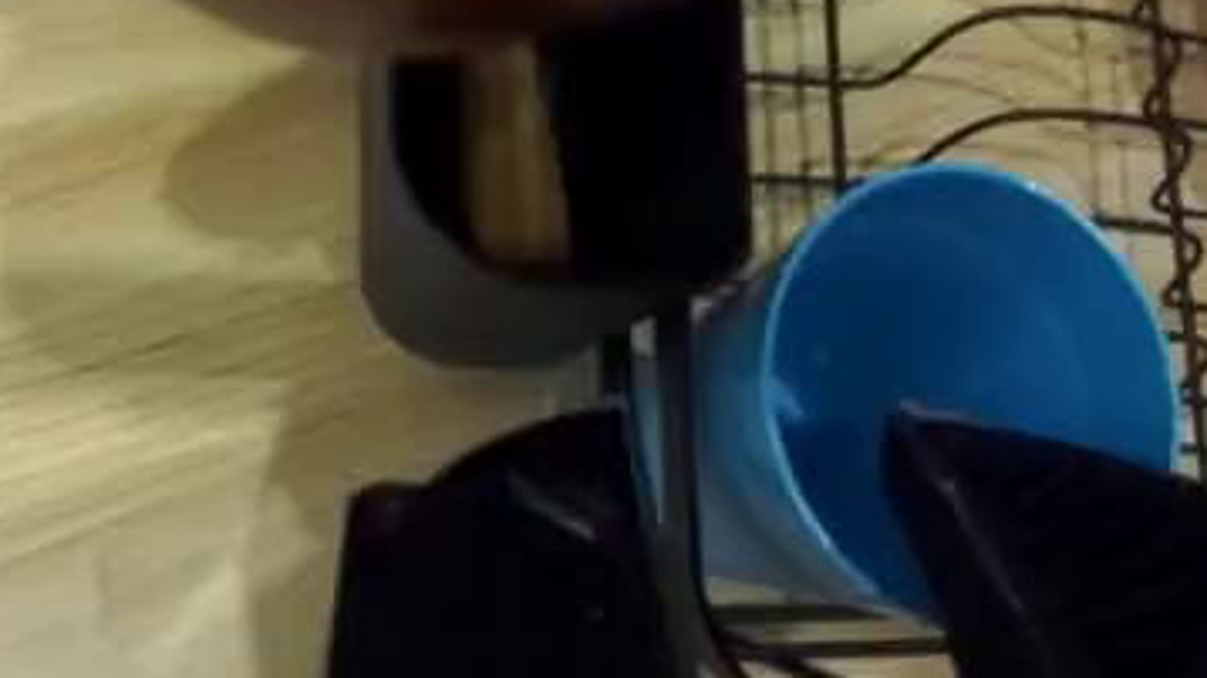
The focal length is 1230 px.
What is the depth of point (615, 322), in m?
0.204
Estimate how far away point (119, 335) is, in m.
0.280
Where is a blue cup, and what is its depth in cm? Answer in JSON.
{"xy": [949, 301], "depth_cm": 23.7}
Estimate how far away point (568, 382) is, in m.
0.309
